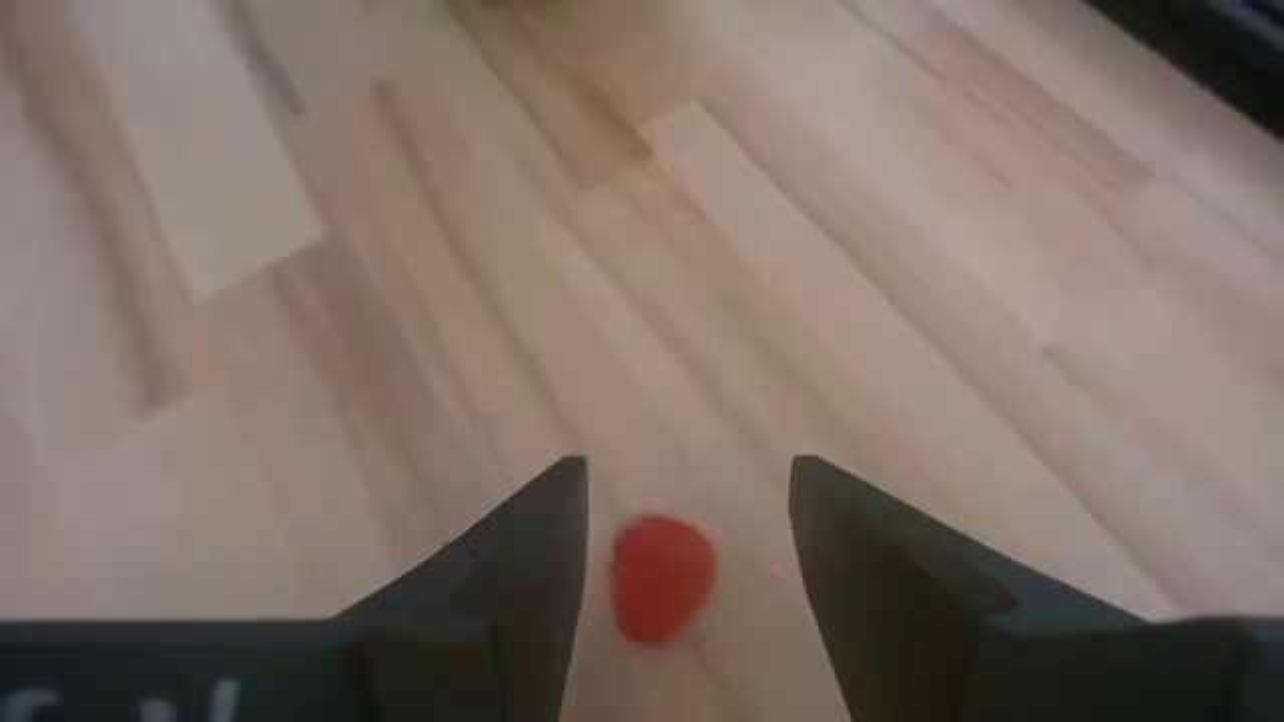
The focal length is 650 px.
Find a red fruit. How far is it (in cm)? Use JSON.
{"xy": [663, 564], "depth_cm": 14.8}
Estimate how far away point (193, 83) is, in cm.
22.1
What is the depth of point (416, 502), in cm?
15.9
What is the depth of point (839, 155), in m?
0.20
